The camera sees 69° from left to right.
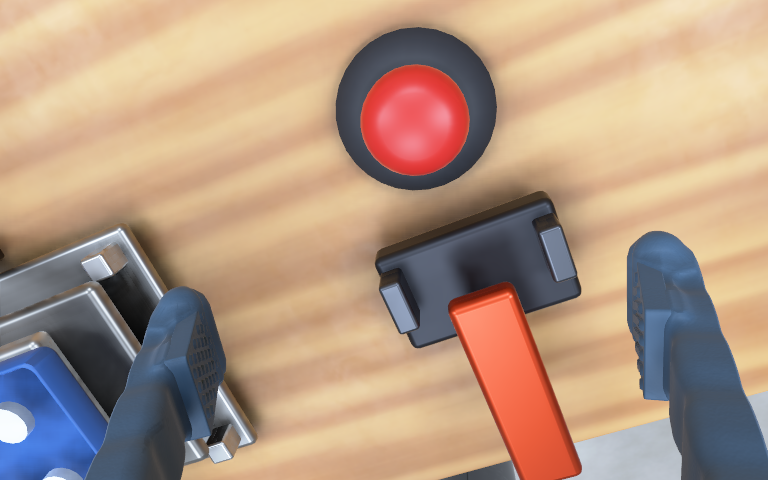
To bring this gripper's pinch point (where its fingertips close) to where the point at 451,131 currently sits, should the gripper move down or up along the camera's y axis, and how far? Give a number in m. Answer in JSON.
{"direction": "up", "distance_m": 0.085}

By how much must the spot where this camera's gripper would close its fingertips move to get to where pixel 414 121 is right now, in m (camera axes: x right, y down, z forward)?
(0.009, -0.091, 0.161)

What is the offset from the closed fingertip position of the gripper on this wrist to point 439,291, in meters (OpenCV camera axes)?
(0.030, 0.016, 0.224)

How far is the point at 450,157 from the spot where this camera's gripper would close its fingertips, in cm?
19.1

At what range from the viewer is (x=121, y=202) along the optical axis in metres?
0.432

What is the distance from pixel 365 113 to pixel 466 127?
0.063 metres

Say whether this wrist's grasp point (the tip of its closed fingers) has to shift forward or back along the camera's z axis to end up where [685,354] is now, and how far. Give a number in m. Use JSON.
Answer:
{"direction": "back", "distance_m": 0.061}

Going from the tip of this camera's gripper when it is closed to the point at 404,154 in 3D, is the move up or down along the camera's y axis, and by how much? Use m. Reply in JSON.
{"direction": "up", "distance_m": 0.073}

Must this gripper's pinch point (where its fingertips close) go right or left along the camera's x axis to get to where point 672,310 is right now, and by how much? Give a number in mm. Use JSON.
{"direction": "right", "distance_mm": 56}

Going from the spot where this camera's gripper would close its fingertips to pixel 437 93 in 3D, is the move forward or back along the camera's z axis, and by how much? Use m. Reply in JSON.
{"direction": "forward", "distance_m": 0.156}

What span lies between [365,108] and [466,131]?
0.209 ft

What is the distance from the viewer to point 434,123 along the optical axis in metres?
0.336

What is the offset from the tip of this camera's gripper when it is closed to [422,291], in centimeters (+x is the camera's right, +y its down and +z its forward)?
(1.8, 1.6, 22.5)

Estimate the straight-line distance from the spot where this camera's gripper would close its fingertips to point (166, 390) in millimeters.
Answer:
75

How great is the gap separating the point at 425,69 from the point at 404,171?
0.063 metres

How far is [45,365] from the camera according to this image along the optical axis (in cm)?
36.6

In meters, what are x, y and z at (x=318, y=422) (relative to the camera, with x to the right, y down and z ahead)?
(-0.058, 0.162, 0.500)

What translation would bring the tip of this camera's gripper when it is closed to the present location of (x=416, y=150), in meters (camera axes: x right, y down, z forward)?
(0.010, -0.075, 0.168)

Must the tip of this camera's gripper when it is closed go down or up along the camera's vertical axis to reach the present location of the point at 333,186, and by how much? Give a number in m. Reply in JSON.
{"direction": "up", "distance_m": 0.060}

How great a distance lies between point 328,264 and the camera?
1.445 feet
